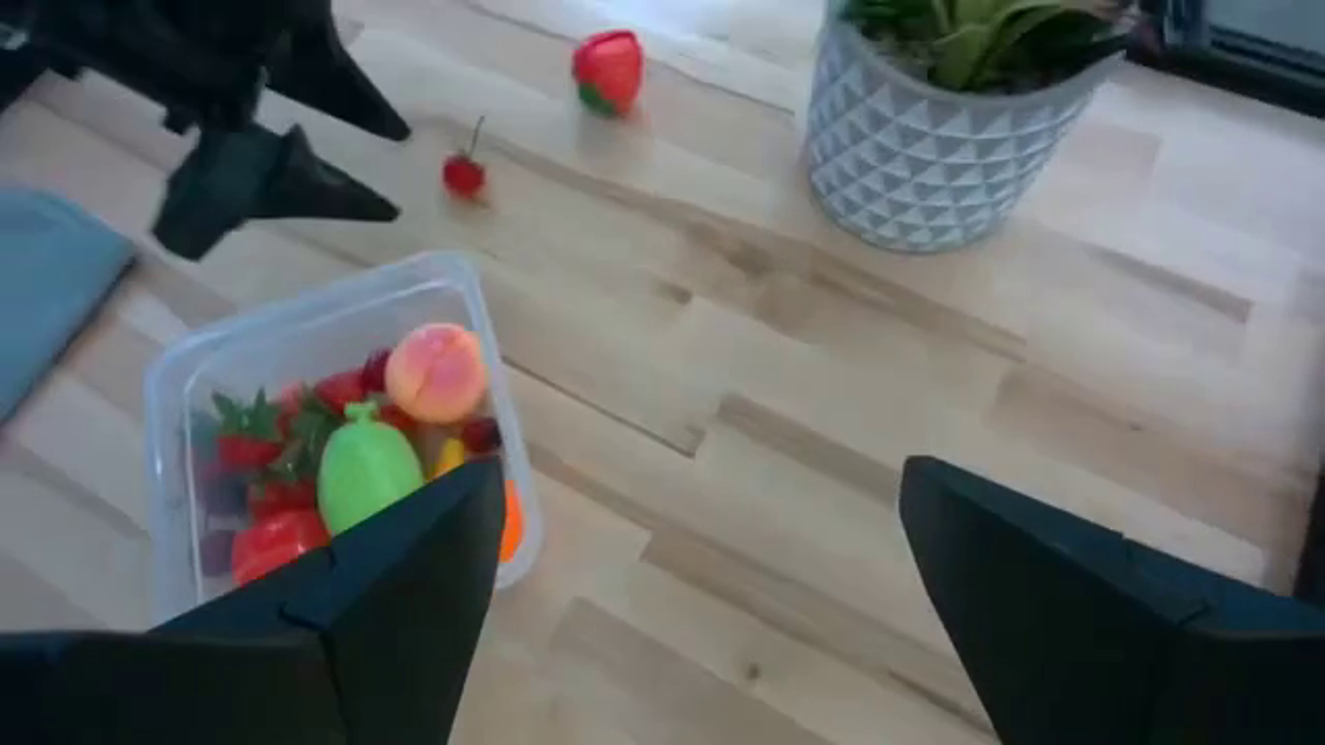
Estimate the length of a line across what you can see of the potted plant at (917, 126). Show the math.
True size ≈ 12.6 cm
Opposite edges: (808, 126), (1069, 126)
Size in the image = 1069 − 808 = 261 px
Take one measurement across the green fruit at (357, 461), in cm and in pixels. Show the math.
True size ≈ 4.3 cm
Opposite edges: (317, 484), (403, 435)
Size in the image = √((403 − 317)² + (484 − 435)²) = 99 px
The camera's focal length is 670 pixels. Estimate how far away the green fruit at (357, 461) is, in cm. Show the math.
Distance from the camera = focal length × true size ÷ size in the image = 670 × 4.3 ÷ 99 = 29.1 cm
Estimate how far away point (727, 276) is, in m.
0.397
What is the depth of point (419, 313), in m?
0.360
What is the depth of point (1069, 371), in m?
0.362
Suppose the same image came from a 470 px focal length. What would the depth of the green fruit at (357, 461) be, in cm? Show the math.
Distance from the camera = focal length × true size ÷ size in the image = 470 × 4.3 ÷ 99 = 20.4 cm
